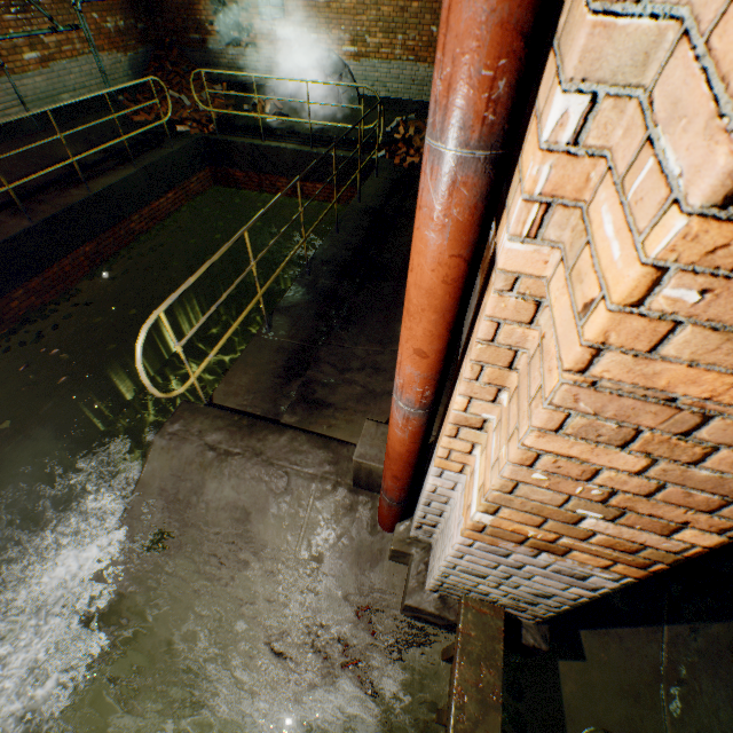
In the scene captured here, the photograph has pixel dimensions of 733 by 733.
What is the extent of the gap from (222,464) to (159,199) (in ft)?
26.1

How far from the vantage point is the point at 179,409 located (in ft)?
10.8

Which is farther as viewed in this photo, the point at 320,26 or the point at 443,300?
the point at 320,26

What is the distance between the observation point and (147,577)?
269 centimetres

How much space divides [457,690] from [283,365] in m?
3.07

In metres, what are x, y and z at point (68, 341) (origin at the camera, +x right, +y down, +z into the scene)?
(-5.74, -0.47, 7.05)

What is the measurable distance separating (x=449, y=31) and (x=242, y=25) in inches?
472

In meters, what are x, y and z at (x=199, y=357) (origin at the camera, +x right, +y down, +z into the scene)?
(-4.70, -0.24, 10.34)

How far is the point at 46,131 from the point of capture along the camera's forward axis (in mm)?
7707

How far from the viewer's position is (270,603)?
8.50 ft

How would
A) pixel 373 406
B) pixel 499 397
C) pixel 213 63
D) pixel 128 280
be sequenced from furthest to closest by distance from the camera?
1. pixel 213 63
2. pixel 128 280
3. pixel 373 406
4. pixel 499 397

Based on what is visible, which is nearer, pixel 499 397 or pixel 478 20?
pixel 478 20

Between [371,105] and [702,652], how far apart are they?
11.4 metres

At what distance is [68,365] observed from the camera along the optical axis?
23.5 ft

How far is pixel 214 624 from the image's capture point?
252 centimetres

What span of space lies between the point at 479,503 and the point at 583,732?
2.00 m

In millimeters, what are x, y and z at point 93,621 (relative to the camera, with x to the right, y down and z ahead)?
(-1881, 1755, 2523)

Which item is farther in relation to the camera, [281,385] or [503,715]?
[281,385]

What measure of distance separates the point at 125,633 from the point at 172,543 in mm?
579

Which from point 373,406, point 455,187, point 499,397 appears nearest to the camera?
point 455,187

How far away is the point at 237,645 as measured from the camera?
2.45 metres

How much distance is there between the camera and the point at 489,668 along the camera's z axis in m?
1.93

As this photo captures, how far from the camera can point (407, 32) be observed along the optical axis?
8.41 meters
